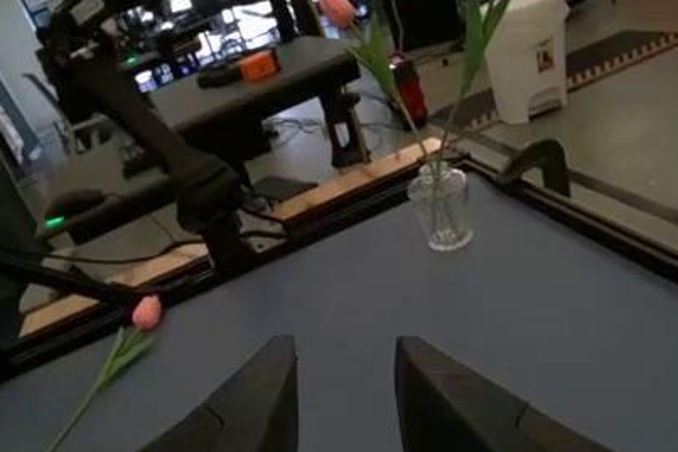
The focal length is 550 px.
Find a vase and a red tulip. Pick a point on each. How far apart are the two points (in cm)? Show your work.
Vase: pixel (437, 191), depth ≈ 62.8 cm
Red tulip: pixel (336, 7), depth ≈ 63.7 cm
Offset across the image ≈ 24.5 cm
Depth offset = 63.7 - 62.8 = 0.9 cm
Straight-line distance = √(offset across the image² + depth offset²) = √(24.5² + 0.9²) = 24.5 cm
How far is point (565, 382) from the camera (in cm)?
44.4
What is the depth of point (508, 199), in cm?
70.9
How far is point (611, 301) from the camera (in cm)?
50.3
